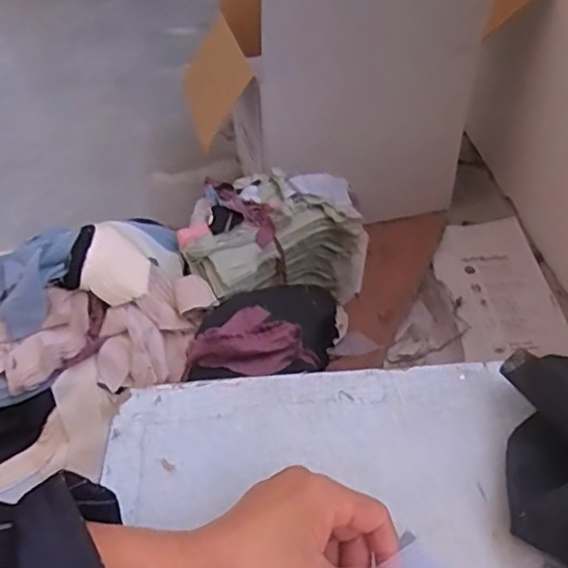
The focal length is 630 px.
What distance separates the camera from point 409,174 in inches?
51.38

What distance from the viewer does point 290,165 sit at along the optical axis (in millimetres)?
1246

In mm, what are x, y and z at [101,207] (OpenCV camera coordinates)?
(-435, -183, 1515)

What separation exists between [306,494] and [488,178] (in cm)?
124.0

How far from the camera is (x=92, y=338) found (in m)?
0.95

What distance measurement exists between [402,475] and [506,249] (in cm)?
90.0

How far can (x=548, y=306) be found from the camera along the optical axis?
3.606 feet

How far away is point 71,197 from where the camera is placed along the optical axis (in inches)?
59.76

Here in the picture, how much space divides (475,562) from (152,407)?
0.24 meters

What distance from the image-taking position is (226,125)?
1525 mm

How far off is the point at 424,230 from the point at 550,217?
0.56 meters

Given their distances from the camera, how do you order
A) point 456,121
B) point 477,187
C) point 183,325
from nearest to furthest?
point 183,325 → point 456,121 → point 477,187

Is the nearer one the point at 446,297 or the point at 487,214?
the point at 446,297

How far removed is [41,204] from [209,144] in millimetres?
421

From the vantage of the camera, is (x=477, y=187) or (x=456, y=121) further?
(x=477, y=187)

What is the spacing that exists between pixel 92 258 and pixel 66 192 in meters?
0.65

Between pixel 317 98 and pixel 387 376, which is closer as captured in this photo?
pixel 387 376

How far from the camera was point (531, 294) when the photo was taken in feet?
3.69

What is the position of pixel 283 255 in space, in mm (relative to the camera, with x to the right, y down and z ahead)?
(-1, -46, 1005)

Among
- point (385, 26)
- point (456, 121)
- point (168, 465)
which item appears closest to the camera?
point (168, 465)

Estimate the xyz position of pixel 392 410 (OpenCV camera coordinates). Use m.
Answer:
(0.077, 0.090, 0.450)

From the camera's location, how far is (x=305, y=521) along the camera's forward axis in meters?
0.32

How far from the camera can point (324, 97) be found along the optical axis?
1168 mm
